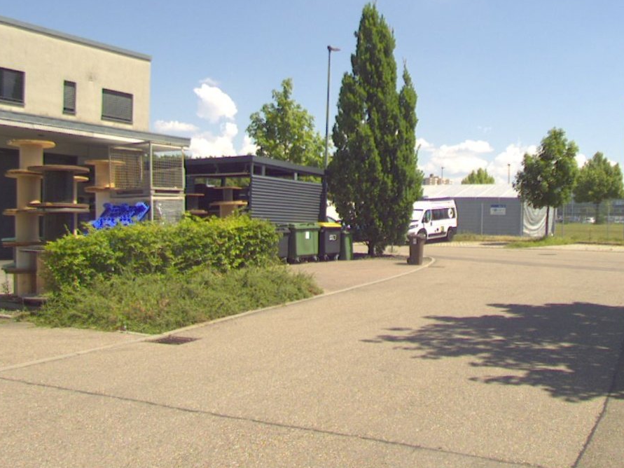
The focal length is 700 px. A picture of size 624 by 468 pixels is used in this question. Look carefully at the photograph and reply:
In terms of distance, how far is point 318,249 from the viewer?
23953 millimetres

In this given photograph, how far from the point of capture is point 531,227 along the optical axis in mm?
54988

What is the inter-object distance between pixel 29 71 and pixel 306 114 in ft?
40.6

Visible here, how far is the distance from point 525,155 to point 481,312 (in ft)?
91.3

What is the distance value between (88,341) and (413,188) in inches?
728

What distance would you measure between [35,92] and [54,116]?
121cm

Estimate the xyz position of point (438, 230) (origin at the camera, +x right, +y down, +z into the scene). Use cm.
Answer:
(740, -20, 4043)

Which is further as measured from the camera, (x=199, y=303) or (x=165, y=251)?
(x=165, y=251)

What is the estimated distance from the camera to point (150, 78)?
32720 mm

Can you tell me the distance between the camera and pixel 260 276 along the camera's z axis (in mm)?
13420

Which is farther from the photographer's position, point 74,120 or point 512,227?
point 512,227

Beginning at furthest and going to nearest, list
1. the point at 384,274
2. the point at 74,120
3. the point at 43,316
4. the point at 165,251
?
the point at 74,120 → the point at 384,274 → the point at 165,251 → the point at 43,316

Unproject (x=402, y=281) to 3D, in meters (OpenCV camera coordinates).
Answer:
(2.24, 1.15, 17.13)

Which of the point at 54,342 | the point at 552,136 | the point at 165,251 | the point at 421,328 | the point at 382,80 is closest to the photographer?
the point at 54,342

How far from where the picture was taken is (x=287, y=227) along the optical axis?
23.2 m

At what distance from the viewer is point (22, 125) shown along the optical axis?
2475 cm

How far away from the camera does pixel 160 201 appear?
13.1 metres

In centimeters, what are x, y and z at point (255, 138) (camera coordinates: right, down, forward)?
(-257, -434, 3254)

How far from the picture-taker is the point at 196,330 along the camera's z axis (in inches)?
390

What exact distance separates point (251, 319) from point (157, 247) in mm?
2194

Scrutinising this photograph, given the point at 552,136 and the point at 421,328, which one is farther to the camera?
the point at 552,136

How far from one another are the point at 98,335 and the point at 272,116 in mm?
25143

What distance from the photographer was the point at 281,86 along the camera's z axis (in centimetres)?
3293
